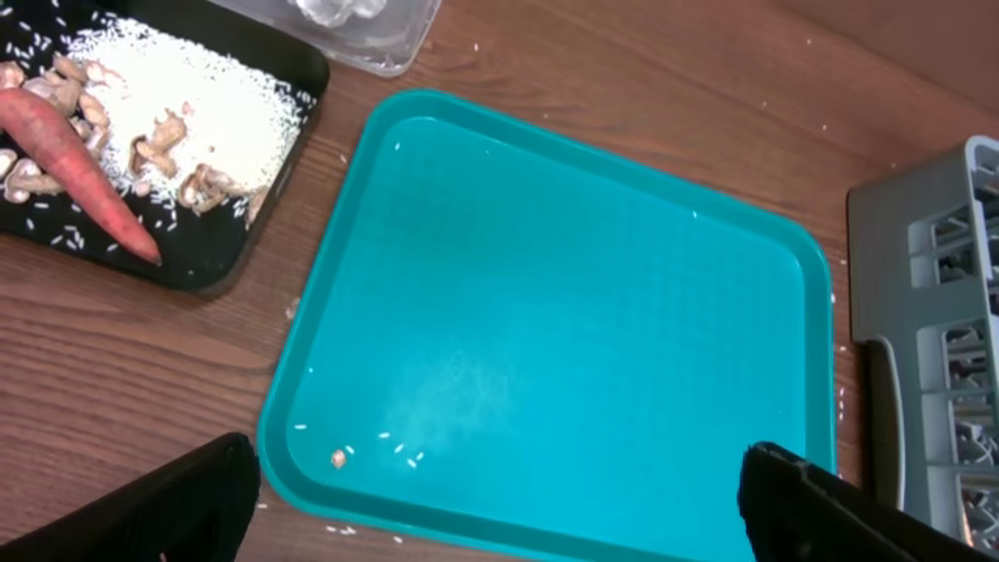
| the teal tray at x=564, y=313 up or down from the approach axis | Down |
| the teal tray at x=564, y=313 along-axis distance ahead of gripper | 25.6 centimetres |
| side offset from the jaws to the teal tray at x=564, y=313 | Right: 4.7 centimetres |
